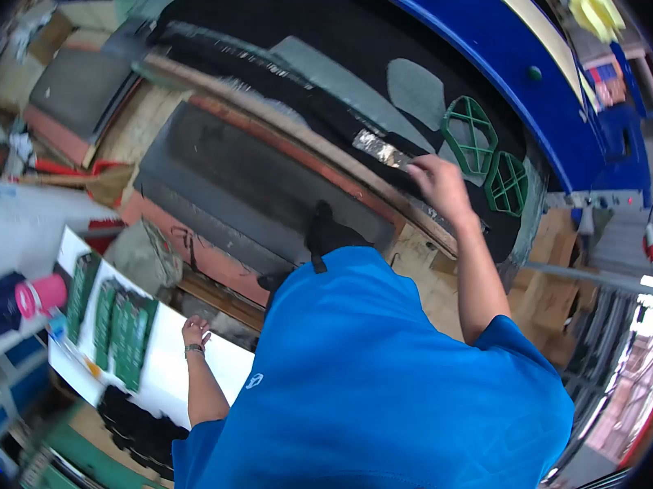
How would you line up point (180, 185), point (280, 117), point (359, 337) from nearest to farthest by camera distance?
point (359, 337) → point (280, 117) → point (180, 185)

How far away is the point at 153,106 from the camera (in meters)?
1.183

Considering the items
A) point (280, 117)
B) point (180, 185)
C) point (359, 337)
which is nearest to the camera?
point (359, 337)

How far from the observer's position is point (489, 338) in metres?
0.276

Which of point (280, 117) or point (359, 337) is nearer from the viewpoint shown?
point (359, 337)

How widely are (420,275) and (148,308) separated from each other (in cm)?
164.9

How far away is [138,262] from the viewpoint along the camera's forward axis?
885 mm

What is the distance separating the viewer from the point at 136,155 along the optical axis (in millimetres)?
1220

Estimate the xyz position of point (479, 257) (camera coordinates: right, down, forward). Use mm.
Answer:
(257, 22, 364)

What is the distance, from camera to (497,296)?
0.344 m

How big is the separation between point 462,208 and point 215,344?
2.716 ft

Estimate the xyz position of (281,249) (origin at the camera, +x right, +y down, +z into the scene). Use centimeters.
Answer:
(-25.1, 3.0, 138.0)

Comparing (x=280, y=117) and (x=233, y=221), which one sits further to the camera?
(x=233, y=221)

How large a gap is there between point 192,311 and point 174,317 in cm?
48.5

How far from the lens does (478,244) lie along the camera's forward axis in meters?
0.370

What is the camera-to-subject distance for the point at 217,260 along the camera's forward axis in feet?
4.403

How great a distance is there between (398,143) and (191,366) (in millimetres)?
727

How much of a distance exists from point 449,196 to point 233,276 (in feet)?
4.094

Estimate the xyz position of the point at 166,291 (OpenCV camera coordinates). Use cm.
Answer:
(-76.2, 22.5, 101.0)

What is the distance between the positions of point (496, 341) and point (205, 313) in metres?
1.310

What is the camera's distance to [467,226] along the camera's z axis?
379mm

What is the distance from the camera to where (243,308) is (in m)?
1.329

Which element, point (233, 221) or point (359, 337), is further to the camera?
point (233, 221)
